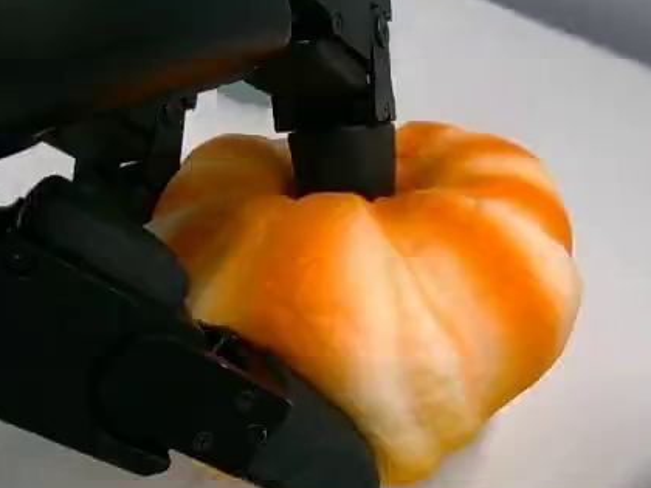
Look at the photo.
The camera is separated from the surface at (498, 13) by 35 centimeters.
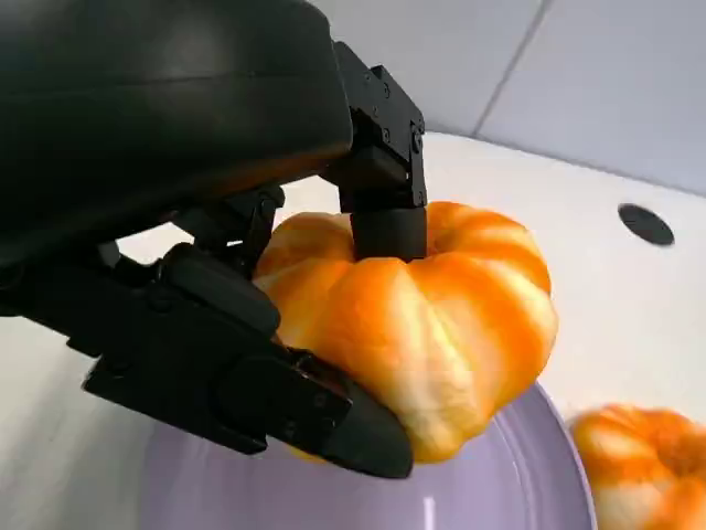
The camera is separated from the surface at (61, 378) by 21 centimeters.
